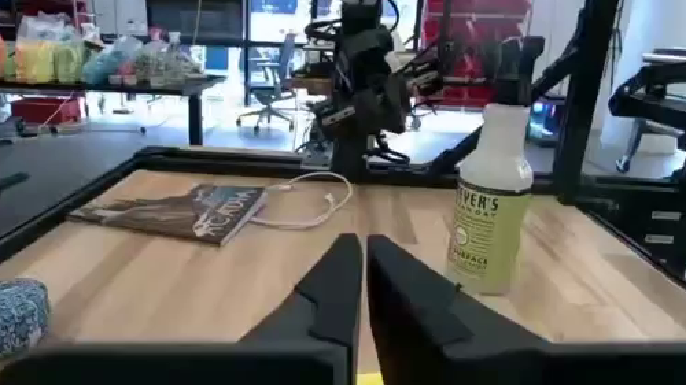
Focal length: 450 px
The camera is separated from point 93,80 by 223 cm.
Comparing how far point 280,317 and point 254,82 are from the camera, the nearer is point 280,317.
Between point 634,30 and point 169,93, the more distant from the lens is point 634,30.
From the lens, point 460,329 is about 6 cm away.
